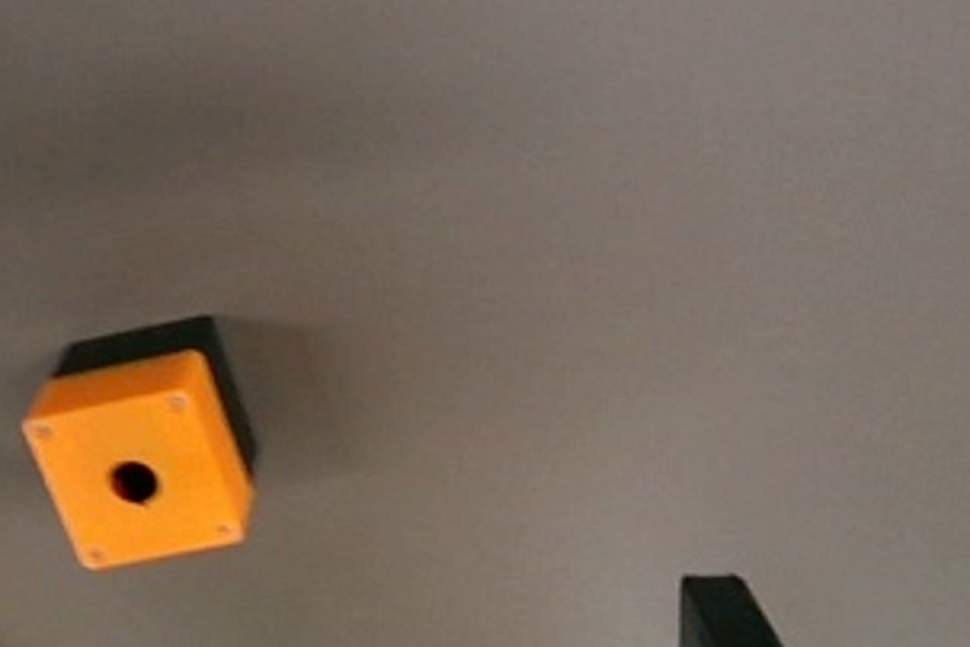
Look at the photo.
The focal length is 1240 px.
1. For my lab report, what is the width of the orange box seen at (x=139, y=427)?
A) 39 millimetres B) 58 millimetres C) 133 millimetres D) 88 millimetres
D)
